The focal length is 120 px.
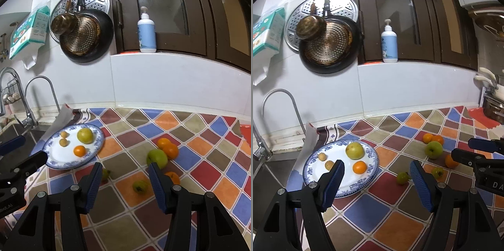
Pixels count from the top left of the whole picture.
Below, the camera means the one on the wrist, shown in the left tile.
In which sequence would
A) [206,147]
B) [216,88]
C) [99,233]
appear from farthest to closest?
[216,88]
[206,147]
[99,233]

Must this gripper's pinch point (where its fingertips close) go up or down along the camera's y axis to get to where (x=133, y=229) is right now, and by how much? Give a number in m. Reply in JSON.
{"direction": "down", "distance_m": 0.133}

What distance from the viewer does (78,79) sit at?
0.45 meters

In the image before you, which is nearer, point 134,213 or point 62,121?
point 134,213

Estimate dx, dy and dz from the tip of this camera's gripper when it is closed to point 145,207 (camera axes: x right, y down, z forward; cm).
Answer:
(3.6, 10.8, 5.7)

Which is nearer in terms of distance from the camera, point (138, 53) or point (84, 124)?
point (138, 53)

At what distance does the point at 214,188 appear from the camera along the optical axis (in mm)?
183

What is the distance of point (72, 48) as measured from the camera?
337mm

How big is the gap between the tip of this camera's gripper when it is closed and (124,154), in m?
0.19

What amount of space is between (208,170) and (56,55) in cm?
68.7

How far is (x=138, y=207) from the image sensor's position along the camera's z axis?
0.602 feet

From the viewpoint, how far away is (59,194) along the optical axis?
0.218 feet

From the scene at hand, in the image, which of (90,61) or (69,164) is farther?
(90,61)

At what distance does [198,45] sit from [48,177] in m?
0.67

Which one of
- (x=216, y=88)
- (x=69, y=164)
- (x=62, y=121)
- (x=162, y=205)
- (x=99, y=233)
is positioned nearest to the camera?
(x=162, y=205)

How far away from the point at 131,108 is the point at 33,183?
415mm

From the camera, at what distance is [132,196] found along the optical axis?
0.21m

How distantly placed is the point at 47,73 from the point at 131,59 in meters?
0.41

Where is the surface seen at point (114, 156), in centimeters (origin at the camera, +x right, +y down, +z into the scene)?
(-2.8, 8.1, 30.7)

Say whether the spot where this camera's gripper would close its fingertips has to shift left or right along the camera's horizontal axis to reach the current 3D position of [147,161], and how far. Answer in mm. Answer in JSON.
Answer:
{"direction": "right", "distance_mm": 49}

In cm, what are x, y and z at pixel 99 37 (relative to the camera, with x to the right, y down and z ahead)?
(-8.6, -29.0, 30.5)

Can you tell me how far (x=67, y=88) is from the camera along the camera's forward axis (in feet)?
1.59

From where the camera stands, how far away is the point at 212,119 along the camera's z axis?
0.36m

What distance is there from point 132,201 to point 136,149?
149 mm

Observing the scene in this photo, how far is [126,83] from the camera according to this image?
1.385ft

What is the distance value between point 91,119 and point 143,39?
374 millimetres

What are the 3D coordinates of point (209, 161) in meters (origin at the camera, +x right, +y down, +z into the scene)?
(0.226, 0.093, 0.249)
